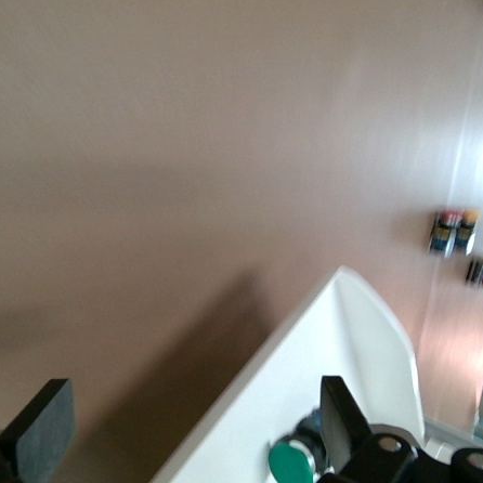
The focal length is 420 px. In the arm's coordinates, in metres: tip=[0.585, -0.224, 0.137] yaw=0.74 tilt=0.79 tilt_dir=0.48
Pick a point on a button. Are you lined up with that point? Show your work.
Button: at (292, 460)
Going straight down, the gripper lands at: (52, 288)
Gap right in the picture ~ 0.130 m
Gap up in the picture ~ -0.160 m
Picture right, in the arm's axes = (cos(yaw), sin(yaw)) = (cos(0.74), sin(0.74)) = (0.738, 0.674)
Picture up, in the arm's axes = (-sin(yaw), cos(yaw)) = (-0.674, 0.738)
Move = gap right * picture right + gap up * picture up = 0.130 * (0.738, 0.674) + (-0.160) * (-0.674, 0.738) = (0.204, -0.030) m
New position = tip + move = (0.585, -0.224) + (0.204, -0.030) = (0.789, -0.254) m
Length of the move = sqrt(0.204**2 + (-0.030)**2) = 0.206 m
Lined up (within 0.02 m)? 0.206 >= 0.02, so no
